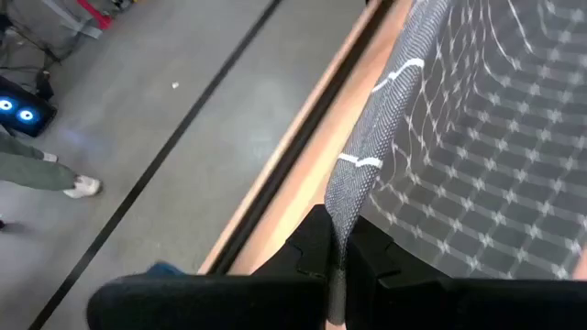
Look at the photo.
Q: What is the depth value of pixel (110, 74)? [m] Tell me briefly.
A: Its depth is about 2.34m.
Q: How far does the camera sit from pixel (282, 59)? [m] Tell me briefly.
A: 1.77m from the camera.
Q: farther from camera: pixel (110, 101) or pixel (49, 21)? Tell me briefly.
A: The farther one is pixel (49, 21).
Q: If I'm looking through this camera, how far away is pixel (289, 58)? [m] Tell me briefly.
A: It's about 1.76m away.
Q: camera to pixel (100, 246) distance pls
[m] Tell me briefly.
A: I'd say 1.66m.
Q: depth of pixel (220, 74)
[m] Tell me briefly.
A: Looks like 1.90m.
